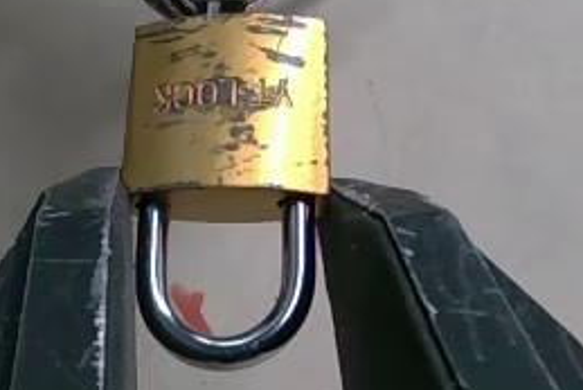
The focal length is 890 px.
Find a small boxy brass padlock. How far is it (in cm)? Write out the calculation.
Position in the image: (228, 129)
Edges: (222, 15), (230, 364)
Size in the image = sqrt((230 - 222)**2 + (364 - 15)**2) = 349 px
Physical size ~ 4.3 cm
Depth = focal length * physical size / size in the image = 890 * 4.3 / 349 = 11.0 cm
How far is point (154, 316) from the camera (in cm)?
10.3
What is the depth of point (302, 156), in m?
0.107
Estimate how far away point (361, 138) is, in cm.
24.4
